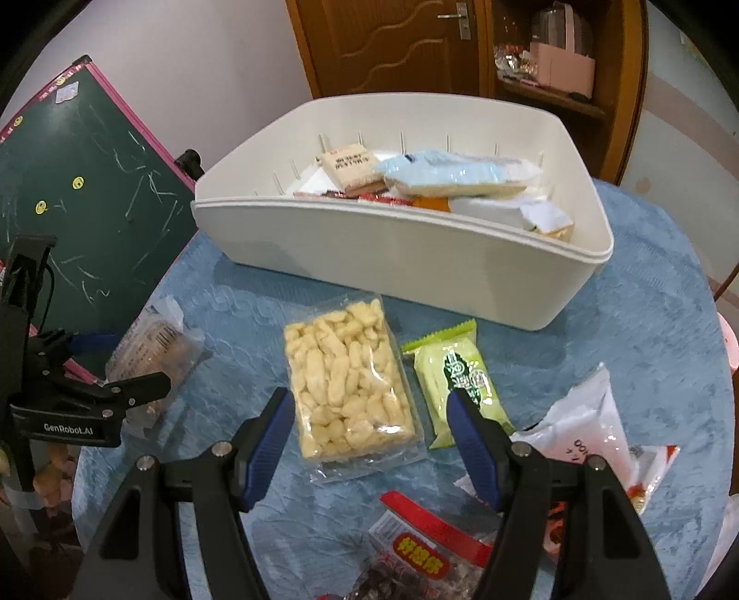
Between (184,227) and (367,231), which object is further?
(184,227)

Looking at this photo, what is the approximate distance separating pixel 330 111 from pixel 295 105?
112.6 cm

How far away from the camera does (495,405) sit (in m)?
0.138

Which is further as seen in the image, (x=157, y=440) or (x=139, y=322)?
(x=139, y=322)

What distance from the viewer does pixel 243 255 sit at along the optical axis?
0.752ft

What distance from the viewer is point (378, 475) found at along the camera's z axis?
0.460ft

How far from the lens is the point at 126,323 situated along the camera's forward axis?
42.9cm

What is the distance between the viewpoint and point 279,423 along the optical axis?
0.094 meters

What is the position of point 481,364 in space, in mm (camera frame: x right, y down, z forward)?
(64, 27, 152)

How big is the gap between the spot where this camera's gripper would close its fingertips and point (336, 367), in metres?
0.028

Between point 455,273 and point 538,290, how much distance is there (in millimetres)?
48

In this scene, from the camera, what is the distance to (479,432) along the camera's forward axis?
82 mm

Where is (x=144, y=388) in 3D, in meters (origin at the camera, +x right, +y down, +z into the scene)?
(-0.142, 0.044, 0.132)

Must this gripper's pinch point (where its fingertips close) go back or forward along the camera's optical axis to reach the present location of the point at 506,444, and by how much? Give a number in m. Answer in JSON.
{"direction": "back", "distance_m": 0.054}

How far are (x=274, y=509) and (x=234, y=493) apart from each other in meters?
0.105

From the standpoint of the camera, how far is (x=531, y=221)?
13.5 cm

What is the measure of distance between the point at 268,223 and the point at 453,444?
0.177m

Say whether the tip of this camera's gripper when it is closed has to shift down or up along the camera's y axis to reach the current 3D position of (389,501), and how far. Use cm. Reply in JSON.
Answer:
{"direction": "down", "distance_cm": 5.9}

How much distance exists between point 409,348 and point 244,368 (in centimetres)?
11.9

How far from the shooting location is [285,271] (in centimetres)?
22.7

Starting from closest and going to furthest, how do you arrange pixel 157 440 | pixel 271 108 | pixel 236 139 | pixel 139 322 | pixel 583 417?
pixel 583 417 < pixel 157 440 < pixel 139 322 < pixel 236 139 < pixel 271 108

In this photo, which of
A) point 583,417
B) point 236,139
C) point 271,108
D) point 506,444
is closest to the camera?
point 506,444

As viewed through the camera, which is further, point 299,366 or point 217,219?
point 217,219

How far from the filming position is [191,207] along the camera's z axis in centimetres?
18.3

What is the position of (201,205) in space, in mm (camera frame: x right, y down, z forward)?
(-131, -88, 178)

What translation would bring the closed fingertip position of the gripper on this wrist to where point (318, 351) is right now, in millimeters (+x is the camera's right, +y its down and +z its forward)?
(-30, -18, 25)

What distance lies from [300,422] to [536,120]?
355mm
